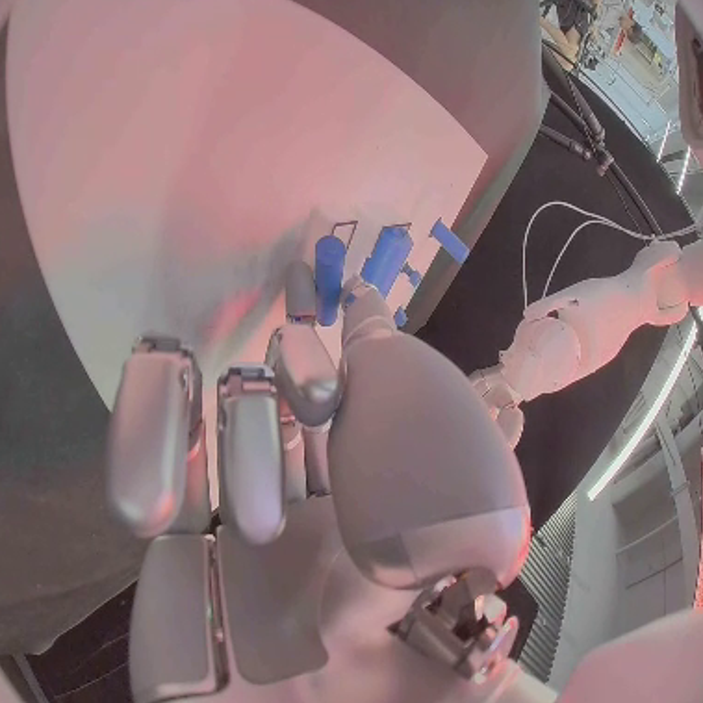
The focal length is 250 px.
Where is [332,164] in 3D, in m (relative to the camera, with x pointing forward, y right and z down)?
(0.098, -0.008, -0.066)

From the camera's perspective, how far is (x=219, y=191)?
6.9cm

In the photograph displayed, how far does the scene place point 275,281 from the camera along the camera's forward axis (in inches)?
4.68

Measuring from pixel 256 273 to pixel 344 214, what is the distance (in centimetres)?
5.3

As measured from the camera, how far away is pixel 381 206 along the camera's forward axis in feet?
0.484

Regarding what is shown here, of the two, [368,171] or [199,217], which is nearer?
[199,217]

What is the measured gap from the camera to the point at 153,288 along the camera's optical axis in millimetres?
69

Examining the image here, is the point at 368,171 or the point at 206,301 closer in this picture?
the point at 206,301

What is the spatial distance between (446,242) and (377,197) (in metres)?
0.116

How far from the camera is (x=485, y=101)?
0.160 meters

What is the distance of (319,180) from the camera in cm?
9.9

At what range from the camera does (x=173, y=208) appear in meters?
0.059

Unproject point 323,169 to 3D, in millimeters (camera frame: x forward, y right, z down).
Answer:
(96, -12, -63)

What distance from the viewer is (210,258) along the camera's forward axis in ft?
0.268

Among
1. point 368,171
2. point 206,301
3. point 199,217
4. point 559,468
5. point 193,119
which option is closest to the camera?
point 193,119

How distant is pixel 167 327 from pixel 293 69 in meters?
0.088

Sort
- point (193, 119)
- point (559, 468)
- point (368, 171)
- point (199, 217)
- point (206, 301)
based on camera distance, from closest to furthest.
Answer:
point (193, 119) < point (199, 217) < point (206, 301) < point (368, 171) < point (559, 468)

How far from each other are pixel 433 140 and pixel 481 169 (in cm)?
17.4

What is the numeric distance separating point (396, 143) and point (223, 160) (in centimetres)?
9.5

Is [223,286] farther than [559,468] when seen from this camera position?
No

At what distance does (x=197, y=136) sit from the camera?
0.052m

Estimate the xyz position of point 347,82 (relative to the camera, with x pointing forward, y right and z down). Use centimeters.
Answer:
(7.5, -0.1, -8.3)

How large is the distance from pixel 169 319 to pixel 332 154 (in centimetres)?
8.7
